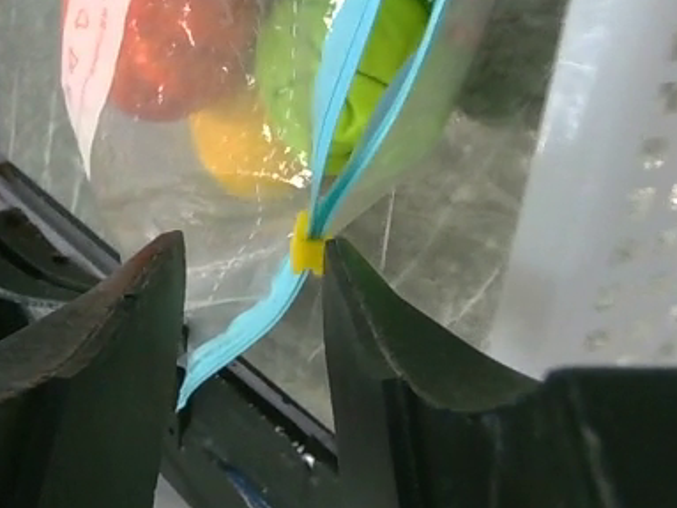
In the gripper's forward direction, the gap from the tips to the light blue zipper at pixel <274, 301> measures 15mm.
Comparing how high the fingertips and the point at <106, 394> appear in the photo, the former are higher.
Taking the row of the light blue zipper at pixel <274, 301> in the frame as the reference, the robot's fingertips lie above it.
